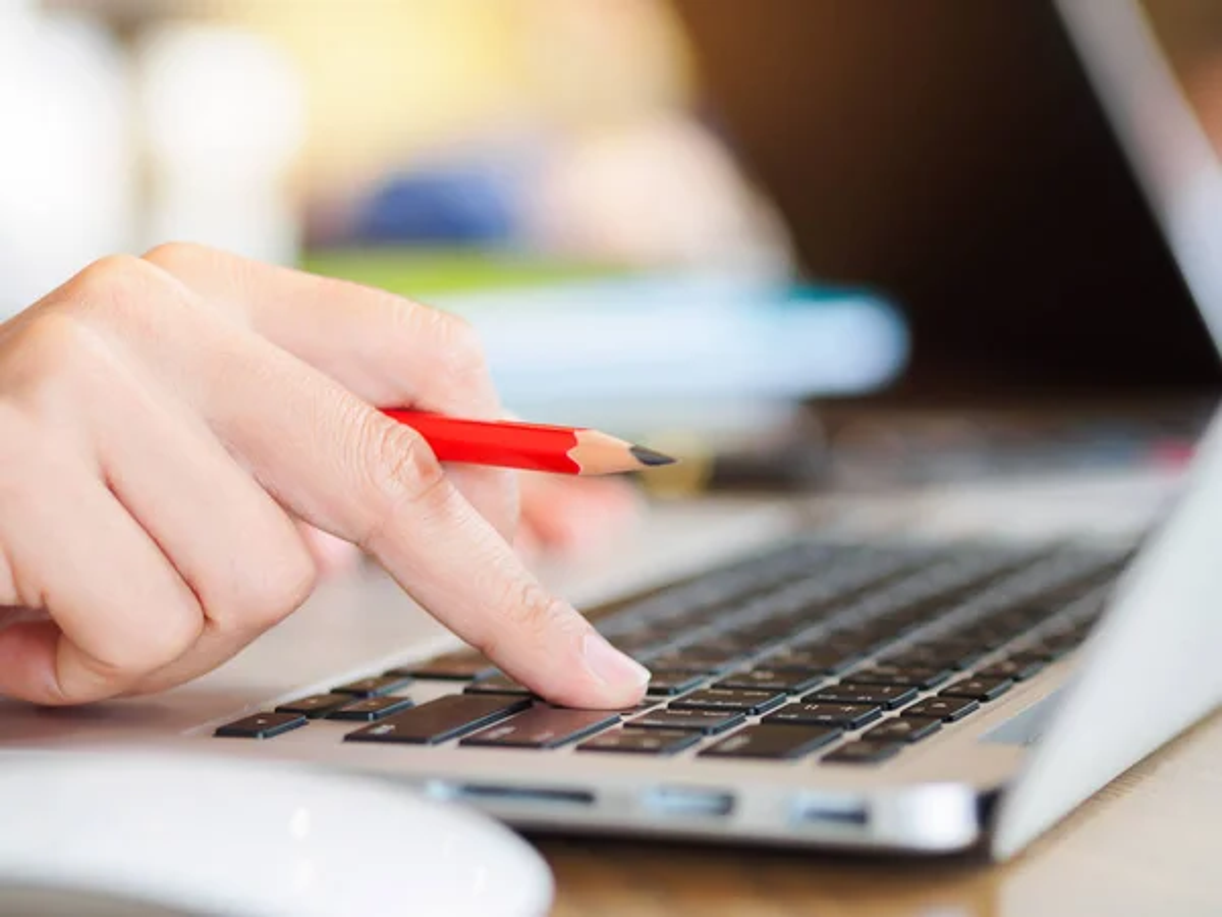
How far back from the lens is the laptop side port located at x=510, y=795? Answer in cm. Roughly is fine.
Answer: 38 cm
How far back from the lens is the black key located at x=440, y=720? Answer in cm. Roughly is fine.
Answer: 41 cm
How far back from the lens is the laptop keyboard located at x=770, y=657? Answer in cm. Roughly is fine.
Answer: 47 cm
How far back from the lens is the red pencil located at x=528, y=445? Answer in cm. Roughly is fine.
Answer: 42 cm
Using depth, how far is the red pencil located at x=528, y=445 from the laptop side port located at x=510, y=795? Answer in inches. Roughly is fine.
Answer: 3 in
